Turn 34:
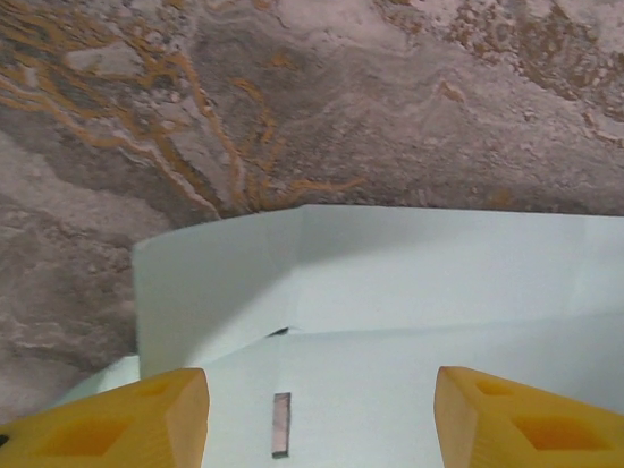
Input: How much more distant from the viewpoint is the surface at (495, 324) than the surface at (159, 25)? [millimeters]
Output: 42 millimetres
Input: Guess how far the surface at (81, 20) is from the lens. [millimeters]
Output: 104 millimetres
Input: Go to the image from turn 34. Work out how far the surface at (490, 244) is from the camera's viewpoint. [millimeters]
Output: 143 millimetres
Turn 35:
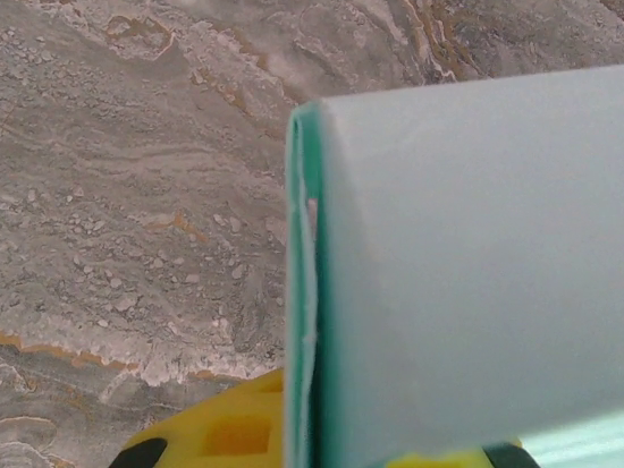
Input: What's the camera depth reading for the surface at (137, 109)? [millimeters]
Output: 154 millimetres
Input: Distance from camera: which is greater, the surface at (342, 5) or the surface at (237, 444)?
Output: the surface at (342, 5)
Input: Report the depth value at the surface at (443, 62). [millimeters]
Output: 192 millimetres
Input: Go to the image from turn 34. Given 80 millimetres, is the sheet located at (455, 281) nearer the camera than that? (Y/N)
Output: N
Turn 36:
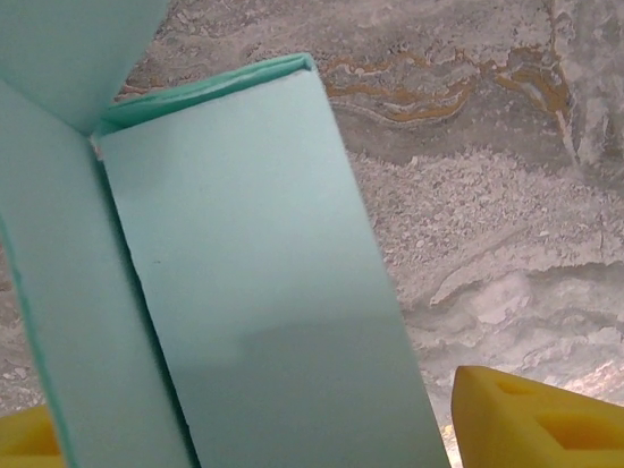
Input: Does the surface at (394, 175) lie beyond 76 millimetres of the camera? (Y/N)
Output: Y
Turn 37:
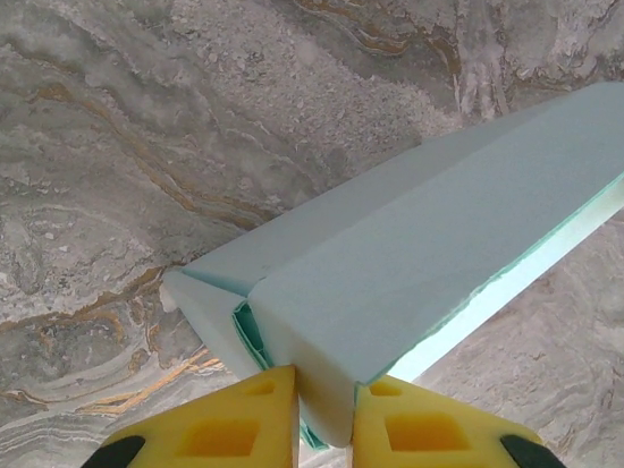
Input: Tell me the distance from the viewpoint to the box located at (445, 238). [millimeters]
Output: 97 millimetres
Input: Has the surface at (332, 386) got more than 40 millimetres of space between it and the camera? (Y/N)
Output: Y
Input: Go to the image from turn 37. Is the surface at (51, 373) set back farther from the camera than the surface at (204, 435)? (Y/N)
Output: Y
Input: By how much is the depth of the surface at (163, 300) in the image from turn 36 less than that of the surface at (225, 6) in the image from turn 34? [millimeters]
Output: 39 millimetres
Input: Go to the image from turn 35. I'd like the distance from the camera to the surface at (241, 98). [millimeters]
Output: 165 millimetres
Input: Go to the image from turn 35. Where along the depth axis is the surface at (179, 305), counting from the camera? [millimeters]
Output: 152 millimetres
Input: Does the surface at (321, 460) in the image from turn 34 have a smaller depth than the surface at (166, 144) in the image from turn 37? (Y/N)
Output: Y
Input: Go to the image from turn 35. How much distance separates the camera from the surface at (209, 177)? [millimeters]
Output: 159 millimetres
